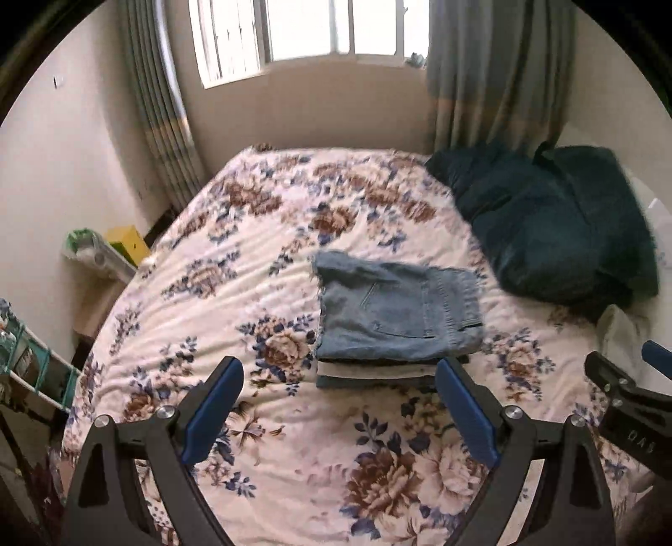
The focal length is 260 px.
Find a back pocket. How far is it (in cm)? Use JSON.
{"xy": [395, 308], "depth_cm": 49.6}
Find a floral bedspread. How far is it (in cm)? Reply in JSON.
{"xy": [306, 465], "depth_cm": 41.6}
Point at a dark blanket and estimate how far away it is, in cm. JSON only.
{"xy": [554, 230], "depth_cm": 56.4}
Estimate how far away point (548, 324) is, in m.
0.587
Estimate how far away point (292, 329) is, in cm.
62.2
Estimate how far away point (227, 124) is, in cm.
144.3
